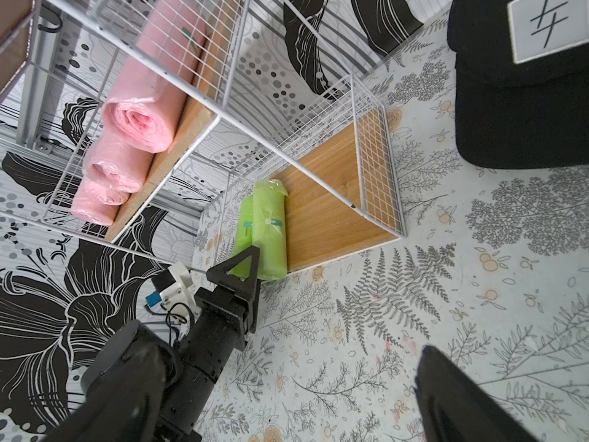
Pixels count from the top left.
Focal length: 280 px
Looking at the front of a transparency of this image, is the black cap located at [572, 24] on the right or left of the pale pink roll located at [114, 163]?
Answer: right
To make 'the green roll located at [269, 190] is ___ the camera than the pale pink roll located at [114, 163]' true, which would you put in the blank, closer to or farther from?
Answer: farther from
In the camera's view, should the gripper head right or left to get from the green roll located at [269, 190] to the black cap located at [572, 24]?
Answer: right
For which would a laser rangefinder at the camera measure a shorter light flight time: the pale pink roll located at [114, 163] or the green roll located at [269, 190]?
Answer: the pale pink roll
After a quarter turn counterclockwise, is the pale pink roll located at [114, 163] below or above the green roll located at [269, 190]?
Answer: below
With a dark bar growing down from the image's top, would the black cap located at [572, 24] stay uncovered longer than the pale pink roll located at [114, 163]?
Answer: no
